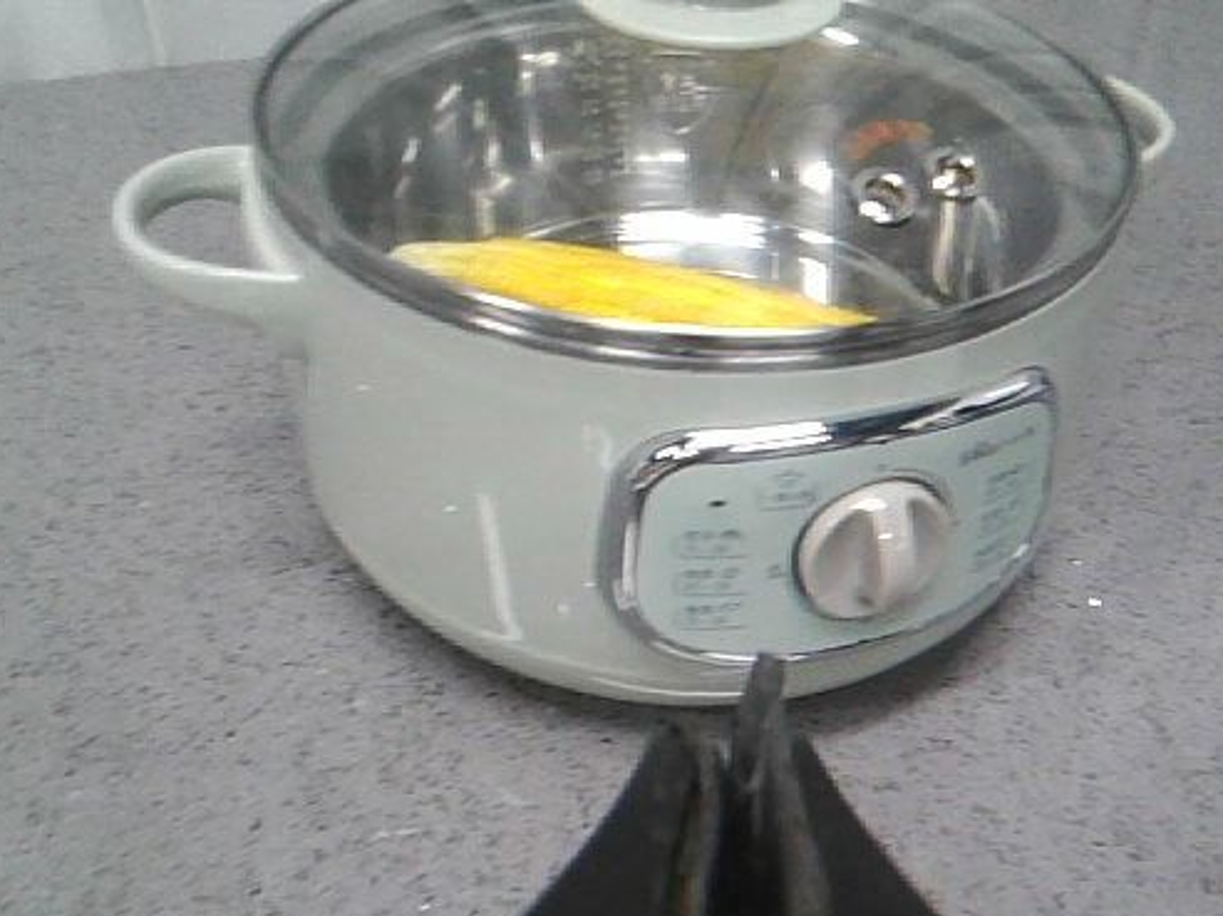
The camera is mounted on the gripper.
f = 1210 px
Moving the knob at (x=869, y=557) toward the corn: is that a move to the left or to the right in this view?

left

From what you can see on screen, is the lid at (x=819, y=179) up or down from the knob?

up

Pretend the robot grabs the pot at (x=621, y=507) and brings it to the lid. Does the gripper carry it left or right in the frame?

right

